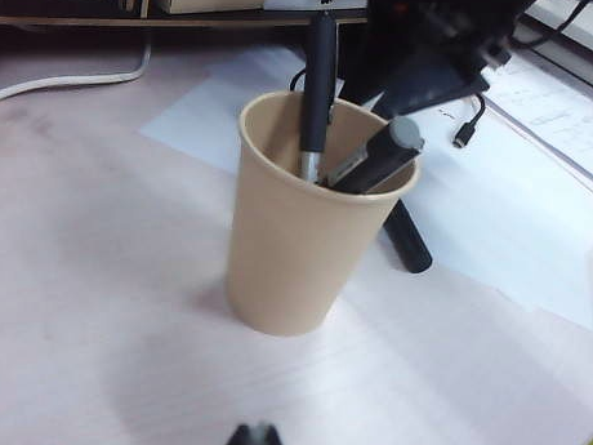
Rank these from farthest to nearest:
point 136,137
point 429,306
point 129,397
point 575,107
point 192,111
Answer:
point 575,107
point 192,111
point 136,137
point 429,306
point 129,397

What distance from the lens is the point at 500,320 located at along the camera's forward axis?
32.0 centimetres

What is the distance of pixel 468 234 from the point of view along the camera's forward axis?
0.376 meters

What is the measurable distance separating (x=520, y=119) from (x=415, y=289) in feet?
0.966

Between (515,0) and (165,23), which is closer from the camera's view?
(515,0)

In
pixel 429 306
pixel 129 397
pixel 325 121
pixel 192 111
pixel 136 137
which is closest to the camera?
pixel 129 397

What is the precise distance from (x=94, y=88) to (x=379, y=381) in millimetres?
264

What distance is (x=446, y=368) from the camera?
0.928ft

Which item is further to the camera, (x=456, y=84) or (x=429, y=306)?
(x=456, y=84)

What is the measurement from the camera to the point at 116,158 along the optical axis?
339mm

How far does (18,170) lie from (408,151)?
0.214m

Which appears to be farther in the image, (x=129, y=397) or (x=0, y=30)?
(x=0, y=30)

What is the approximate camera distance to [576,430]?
0.275 meters

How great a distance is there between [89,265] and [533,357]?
0.226 metres

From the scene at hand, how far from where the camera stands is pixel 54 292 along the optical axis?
0.257 meters

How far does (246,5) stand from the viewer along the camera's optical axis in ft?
1.462

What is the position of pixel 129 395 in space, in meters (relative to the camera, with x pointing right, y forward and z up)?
(-0.064, 0.230, -0.066)

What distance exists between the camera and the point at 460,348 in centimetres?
29.5

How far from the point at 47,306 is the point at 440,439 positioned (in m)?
0.176

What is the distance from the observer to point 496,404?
0.274 metres

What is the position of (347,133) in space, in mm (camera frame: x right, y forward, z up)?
(23, 258, 40)

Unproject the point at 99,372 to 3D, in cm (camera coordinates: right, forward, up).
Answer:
(-7.7, 23.4, -5.9)

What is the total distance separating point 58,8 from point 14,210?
0.134 meters
